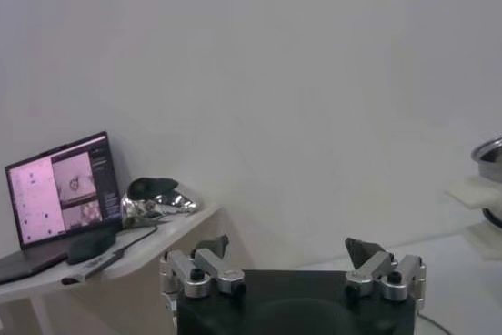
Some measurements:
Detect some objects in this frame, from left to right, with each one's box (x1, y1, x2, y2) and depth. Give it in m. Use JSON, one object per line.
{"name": "black computer mouse", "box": [66, 229, 116, 265], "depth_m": 0.535}
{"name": "silver foil bag", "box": [121, 178, 200, 228], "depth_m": 0.700}

